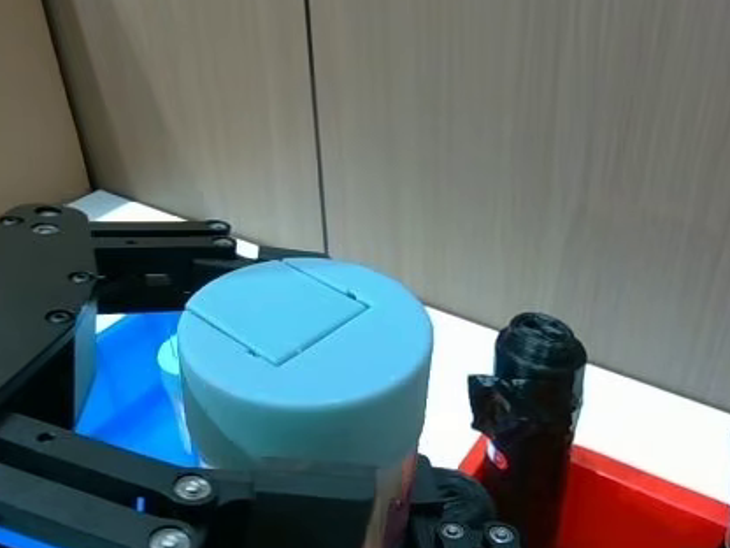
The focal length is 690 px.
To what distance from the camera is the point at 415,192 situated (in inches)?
23.07

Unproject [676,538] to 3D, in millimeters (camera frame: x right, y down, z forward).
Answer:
(156, 133, 366)

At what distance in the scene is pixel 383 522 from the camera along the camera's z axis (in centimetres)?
13.9

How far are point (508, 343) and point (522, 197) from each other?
22.1cm

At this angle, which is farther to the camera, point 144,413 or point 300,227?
point 300,227

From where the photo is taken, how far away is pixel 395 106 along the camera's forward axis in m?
0.558

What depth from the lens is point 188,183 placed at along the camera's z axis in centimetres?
76.5

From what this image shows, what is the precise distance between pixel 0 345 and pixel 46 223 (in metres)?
0.050

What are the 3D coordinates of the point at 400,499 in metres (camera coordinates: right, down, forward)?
(0.007, 0.045, 0.141)

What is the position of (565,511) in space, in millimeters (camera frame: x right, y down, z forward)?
(112, 133, 401)

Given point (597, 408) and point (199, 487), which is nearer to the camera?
point (199, 487)

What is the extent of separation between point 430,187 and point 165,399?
272mm

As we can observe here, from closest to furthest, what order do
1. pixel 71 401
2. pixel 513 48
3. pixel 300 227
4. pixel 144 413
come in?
pixel 71 401
pixel 513 48
pixel 144 413
pixel 300 227

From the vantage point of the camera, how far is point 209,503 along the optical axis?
0.102m

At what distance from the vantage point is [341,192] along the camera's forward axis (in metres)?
0.634

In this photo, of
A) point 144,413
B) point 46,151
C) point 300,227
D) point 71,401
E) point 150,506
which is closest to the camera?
point 150,506

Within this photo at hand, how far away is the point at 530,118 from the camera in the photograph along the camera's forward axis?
497mm

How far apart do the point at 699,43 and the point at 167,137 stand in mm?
525

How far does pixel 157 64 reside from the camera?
2.294 ft

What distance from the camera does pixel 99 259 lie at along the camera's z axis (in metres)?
0.157

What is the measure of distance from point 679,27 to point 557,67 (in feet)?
0.248

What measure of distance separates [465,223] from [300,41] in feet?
0.677

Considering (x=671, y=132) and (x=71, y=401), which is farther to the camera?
(x=671, y=132)
